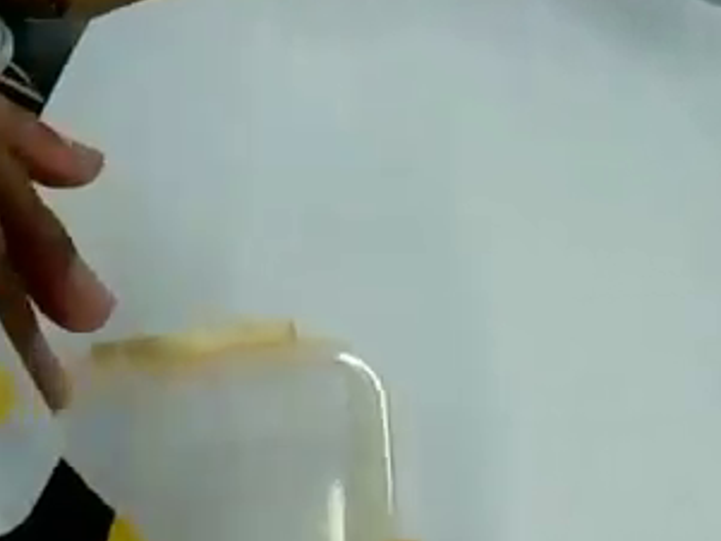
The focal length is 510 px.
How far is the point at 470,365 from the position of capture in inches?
8.34

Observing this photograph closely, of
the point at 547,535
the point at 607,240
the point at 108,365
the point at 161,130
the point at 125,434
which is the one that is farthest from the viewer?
the point at 161,130

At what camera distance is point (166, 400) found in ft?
0.672

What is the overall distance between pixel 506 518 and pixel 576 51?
36.2 centimetres

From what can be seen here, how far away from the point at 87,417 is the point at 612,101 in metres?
0.392

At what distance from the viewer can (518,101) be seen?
0.320 meters

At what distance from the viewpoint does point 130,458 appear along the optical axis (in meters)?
0.189

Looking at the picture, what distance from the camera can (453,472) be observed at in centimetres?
18.5

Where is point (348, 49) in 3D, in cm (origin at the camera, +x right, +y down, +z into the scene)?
(0.0, -17.2, 36.6)

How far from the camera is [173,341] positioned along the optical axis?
0.222 metres

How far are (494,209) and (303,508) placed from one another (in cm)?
17.7

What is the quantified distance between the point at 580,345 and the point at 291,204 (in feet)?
0.530

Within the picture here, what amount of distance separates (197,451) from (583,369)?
6.84 inches

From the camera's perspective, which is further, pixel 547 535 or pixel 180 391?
pixel 180 391

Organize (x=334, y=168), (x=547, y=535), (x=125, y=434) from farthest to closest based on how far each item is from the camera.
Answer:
1. (x=334, y=168)
2. (x=125, y=434)
3. (x=547, y=535)

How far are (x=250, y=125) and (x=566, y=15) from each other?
328 mm

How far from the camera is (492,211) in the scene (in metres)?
0.262

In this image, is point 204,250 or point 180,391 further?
point 204,250

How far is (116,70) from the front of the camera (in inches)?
15.30

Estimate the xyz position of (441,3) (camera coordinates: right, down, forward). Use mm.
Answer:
(88, -246, 414)

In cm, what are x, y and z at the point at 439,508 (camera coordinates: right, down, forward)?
(3.4, 8.8, 17.7)

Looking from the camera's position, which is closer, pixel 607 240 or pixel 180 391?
pixel 180 391

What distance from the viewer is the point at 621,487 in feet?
0.587
